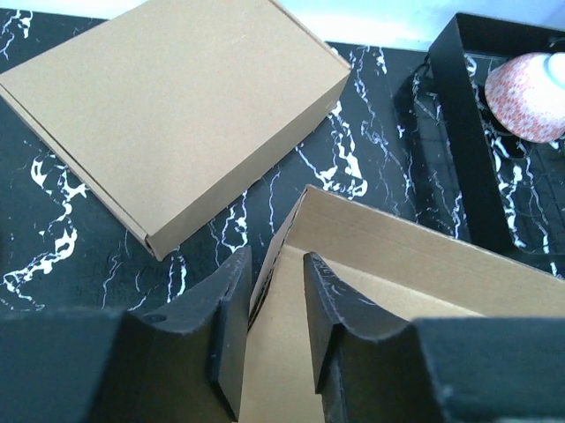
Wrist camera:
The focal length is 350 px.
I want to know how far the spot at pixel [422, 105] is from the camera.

That's 43.3 cm.

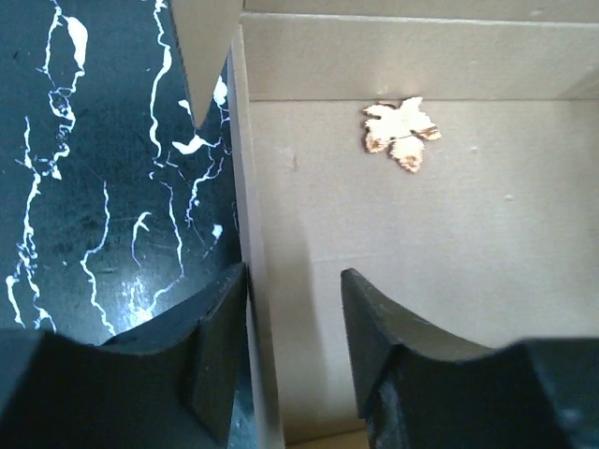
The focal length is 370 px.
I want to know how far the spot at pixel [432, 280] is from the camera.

That's 20.2 cm.

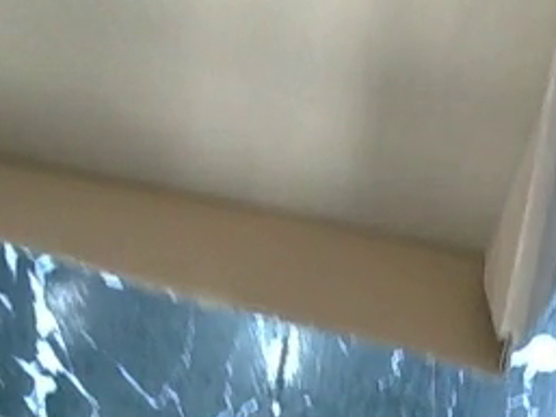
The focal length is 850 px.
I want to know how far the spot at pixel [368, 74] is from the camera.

That's 23.2 cm.

